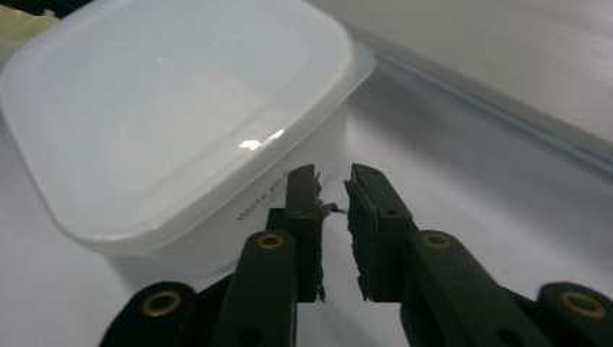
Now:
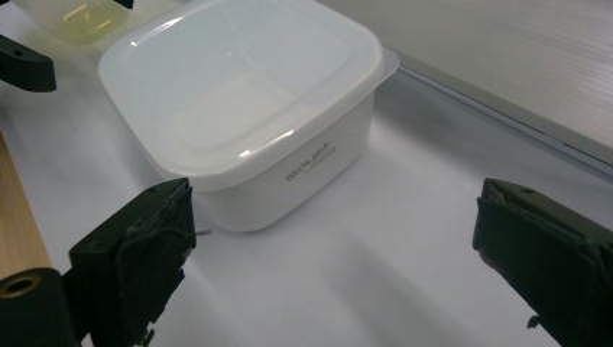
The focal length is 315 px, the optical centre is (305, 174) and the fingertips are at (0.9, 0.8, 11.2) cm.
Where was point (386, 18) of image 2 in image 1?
out of view
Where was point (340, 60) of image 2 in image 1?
[300, 61]
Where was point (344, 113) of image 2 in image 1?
[309, 137]
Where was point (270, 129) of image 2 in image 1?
[219, 156]
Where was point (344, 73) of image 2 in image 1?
[306, 80]
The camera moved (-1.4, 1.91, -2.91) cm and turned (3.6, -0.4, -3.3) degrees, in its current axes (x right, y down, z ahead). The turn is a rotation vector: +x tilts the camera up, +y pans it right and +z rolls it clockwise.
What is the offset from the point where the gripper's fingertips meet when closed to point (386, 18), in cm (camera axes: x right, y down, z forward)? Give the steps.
Same point in image 1: out of view, so can't triangulate
Depth ≈ 23.2 cm
Right of the camera ≈ 6.1 cm
Down from the camera ≈ -11.6 cm
From the fingertips = (right, down, depth) - fingertips = (6.1, -11.6, 23.2) - (0.9, 0.8, 11.2) = (5.2, -12.4, 12.0) cm
Between the fingers? no
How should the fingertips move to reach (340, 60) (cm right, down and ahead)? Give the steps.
Same point in image 1: (300, 61)
Lens distortion: small
Without the rotation = (300, 61) rotated by (-3.6, 0.4, 3.3) degrees = (308, 83)
Parallax in x = 308 - 340 = -32 px
Pixels from centre = 308 - 305 = 3 px
Depth = (focal length · move right - pixels from centre · move ahead) / parallax = (315 · (-1.4) - 3 · (-2.91)) / (-32) = (-441 - (-8.73)) / (-32) = -432.27 / (-32) = 13.5 cm
Right of the camera = (x - centre x) · depth / focal length = (340 - 305) · 13.5 / 315 = 1.5 cm
Down from the camera = (y - centre y) · depth / focal length = (60 - 174) · 13.5 / 315 = -4.9 cm
From the fingertips = (right, down, depth) - fingertips = (1.5, -4.9, 13.5) - (0.9, 0.8, 11.2) = (0.6, -5.7, 2.3) cm
Between the fingers? no
